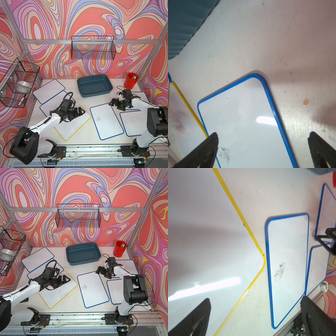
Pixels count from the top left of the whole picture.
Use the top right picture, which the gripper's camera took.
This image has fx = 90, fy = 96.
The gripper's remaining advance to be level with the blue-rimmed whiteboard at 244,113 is 0.07 m.
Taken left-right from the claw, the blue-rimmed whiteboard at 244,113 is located 0.04 m to the left.
